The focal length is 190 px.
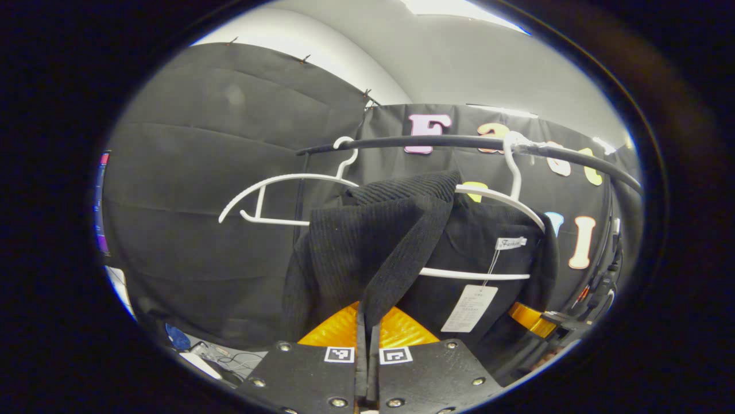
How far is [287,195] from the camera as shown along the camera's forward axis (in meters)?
0.867

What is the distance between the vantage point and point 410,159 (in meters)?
1.074

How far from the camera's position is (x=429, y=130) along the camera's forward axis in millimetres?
1047

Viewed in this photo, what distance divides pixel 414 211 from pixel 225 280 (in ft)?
3.099

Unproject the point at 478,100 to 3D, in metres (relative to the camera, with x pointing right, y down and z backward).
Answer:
(1.717, -1.919, -1.969)

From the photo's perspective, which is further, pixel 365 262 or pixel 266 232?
pixel 266 232

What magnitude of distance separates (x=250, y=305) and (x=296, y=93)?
1.378 meters

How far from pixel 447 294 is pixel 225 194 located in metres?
0.862

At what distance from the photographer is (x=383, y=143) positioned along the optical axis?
28.7 cm

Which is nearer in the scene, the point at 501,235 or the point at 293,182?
the point at 501,235

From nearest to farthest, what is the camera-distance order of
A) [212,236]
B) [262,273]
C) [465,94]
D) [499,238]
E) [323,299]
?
[323,299]
[499,238]
[212,236]
[262,273]
[465,94]

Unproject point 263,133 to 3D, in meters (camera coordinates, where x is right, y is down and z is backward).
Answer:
(-0.515, -0.428, -0.730)

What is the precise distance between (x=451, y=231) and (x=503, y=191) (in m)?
0.874

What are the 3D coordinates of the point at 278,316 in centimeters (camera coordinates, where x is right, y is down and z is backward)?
(-50.6, 68.5, -77.8)

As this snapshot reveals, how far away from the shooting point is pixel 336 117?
1.079m

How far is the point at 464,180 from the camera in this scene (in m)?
0.903

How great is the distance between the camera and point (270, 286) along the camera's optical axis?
0.796m

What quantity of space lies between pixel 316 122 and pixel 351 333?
45.24 inches

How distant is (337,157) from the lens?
3.649 feet

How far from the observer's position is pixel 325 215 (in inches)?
5.50

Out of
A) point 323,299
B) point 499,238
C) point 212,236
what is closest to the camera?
point 323,299

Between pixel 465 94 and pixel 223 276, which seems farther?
pixel 465 94
